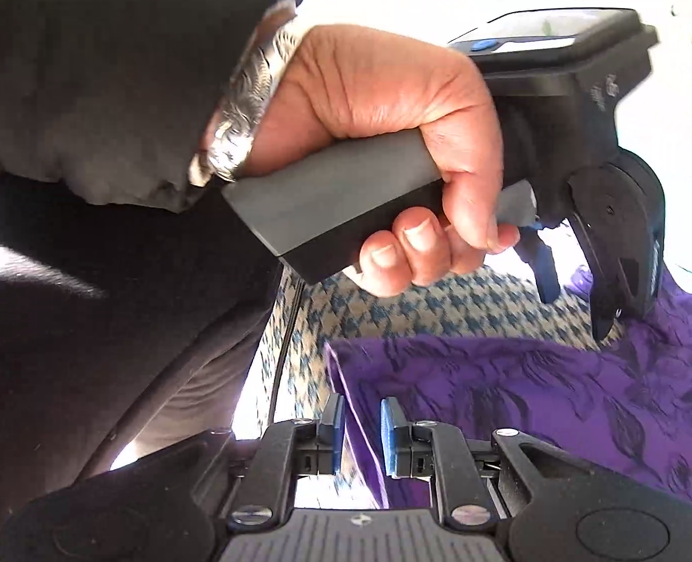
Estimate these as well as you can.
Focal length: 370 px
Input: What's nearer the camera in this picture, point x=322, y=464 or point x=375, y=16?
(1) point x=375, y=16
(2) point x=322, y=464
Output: (2) point x=322, y=464
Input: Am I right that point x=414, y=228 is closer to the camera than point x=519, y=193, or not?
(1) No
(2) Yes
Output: (2) Yes
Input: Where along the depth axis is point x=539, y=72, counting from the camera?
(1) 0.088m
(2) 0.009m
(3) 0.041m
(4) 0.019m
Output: (1) 0.088m
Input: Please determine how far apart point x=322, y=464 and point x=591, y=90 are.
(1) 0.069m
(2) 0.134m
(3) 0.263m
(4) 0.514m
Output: (2) 0.134m
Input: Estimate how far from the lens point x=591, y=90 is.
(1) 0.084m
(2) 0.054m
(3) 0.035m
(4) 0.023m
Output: (1) 0.084m
